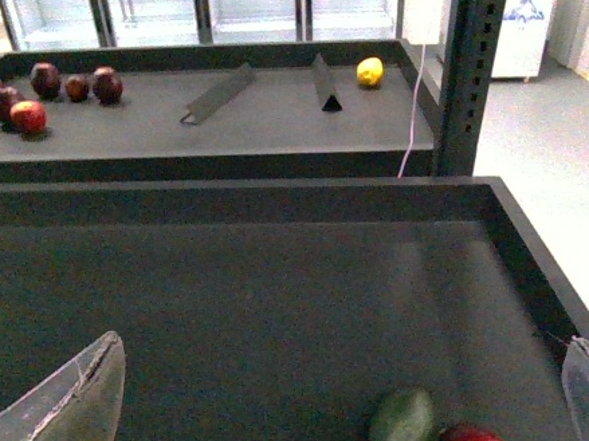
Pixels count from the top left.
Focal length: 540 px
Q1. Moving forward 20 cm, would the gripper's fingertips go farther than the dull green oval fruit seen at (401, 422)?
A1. no

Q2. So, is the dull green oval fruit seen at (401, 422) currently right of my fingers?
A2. yes

